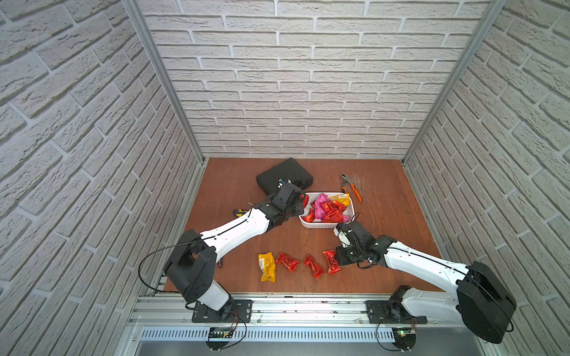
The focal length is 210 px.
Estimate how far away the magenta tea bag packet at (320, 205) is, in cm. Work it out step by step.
Edges: (316, 217), (323, 193)
Actual span ~ 11.4 cm
Span in pixels = sqrt((323 - 316)**2 + (217 - 193)**2) = 25 px
Distance from the camera = focal length * actual span / span in pixels = 210 * 11.4 / 25 = 95.8 cm
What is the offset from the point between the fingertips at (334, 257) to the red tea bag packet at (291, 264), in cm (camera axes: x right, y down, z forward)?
-17.2, 1.6, -2.2
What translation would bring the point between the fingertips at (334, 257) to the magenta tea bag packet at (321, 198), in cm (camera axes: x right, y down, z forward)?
-3.2, -22.6, 13.3
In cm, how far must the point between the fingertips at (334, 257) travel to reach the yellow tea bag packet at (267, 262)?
26.4
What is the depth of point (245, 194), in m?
1.078
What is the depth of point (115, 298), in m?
0.677
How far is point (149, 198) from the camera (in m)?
0.822
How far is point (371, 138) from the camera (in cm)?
116.4
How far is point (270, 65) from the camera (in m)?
0.874
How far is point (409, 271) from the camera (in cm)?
54.6
